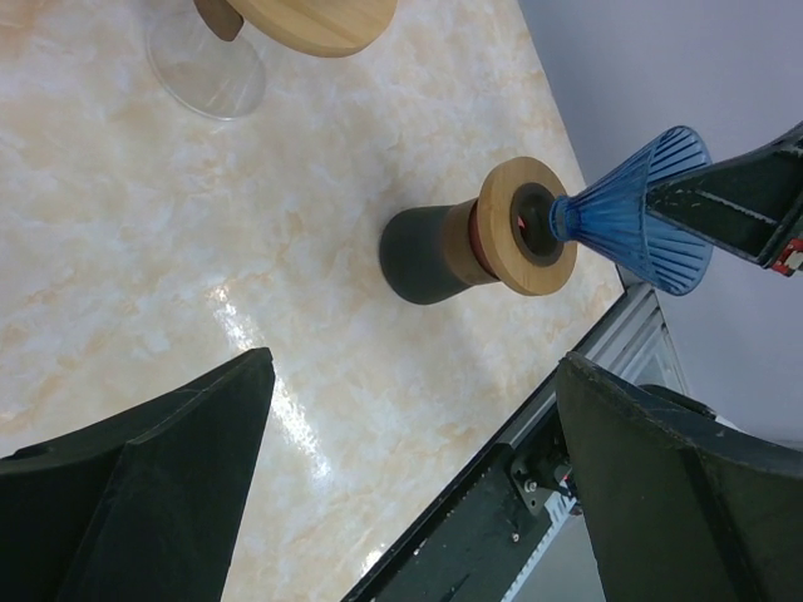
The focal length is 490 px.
How far do I need to slide sideways to line up with the blue cone? Round it.
Answer: right: 11 cm
How far forward until the jaws are level with the blue cone? Round it.
Answer: roughly 13 cm
